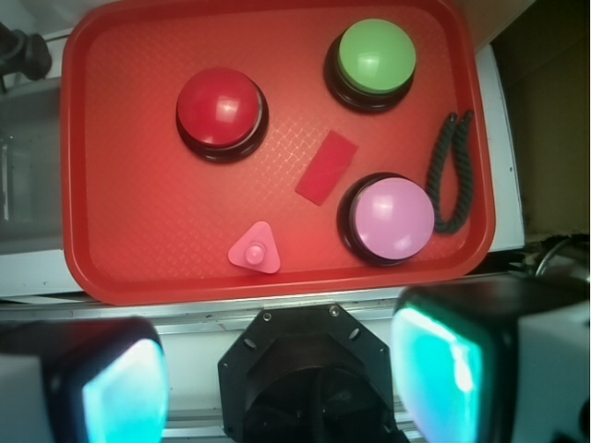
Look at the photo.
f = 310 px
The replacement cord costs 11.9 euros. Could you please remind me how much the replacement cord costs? The replacement cord costs 11.9 euros.
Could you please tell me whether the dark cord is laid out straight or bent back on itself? Bent back on itself
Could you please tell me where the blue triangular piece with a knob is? The triangular piece is pink, not blue.
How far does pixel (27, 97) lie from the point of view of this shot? 285 millimeters
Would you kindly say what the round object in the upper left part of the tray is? A red dome-topped push button
